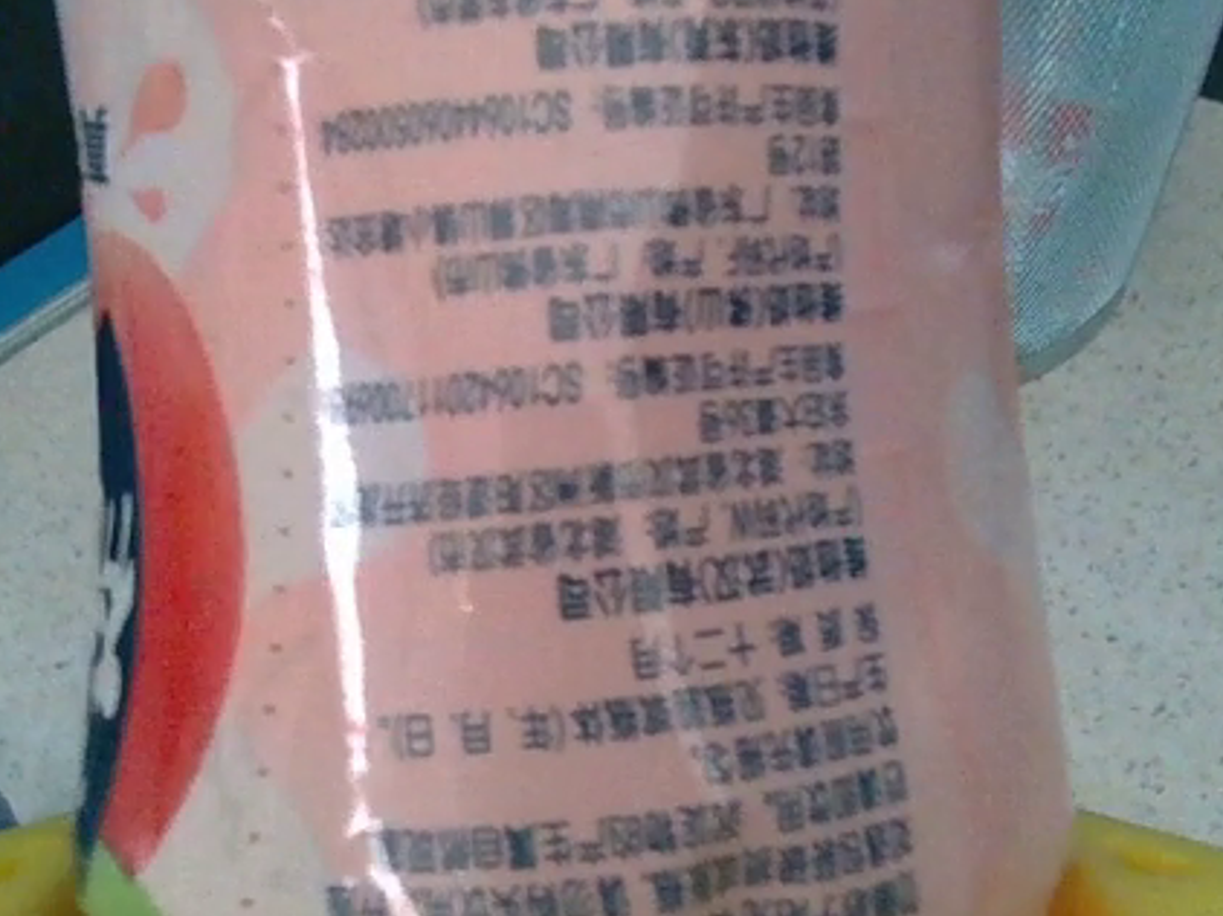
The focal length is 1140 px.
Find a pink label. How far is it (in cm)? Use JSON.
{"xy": [569, 465], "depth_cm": 6.0}
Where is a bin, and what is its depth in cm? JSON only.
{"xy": [1120, 88], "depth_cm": 36.0}
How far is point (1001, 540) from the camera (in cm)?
7.0
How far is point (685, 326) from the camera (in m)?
0.062
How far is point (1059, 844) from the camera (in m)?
0.071
